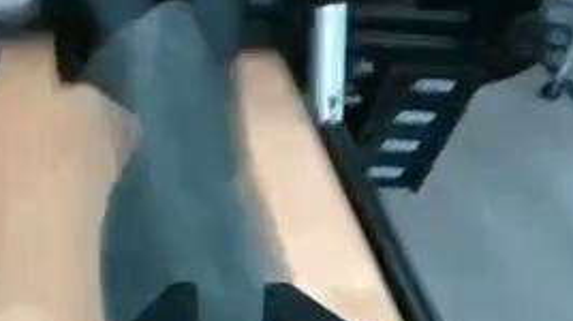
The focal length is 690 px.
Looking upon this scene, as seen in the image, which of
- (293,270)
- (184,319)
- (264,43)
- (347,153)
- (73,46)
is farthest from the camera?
(264,43)

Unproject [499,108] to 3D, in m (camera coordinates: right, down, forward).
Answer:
(0.802, -0.197, 2.875)

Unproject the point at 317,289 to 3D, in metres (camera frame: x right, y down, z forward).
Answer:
(0.021, 0.096, 0.521)

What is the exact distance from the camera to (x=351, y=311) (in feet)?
1.70

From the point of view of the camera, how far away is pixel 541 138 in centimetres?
279.0

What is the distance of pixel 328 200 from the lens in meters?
0.60

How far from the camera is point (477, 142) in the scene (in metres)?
2.64

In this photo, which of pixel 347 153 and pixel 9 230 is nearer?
pixel 9 230

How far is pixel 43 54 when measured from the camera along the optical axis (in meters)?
0.64

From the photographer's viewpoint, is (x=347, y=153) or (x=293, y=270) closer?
(x=293, y=270)

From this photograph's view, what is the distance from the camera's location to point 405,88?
2.760 feet

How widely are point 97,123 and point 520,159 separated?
2265mm

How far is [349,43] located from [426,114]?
0.15 metres

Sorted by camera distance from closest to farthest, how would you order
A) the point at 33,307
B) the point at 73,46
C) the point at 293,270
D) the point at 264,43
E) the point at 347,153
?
the point at 73,46
the point at 33,307
the point at 293,270
the point at 347,153
the point at 264,43

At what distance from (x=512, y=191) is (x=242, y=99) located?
1.95m

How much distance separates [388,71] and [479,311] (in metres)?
1.32

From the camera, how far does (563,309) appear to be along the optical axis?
208.5 centimetres

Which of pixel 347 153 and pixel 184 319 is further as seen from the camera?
pixel 347 153

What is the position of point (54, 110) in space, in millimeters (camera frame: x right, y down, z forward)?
(-203, -45, 585)

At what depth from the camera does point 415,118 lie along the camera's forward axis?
0.88m

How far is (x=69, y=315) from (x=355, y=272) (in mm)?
225

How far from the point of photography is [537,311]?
2.04 metres

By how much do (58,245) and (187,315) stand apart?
41.4 cm
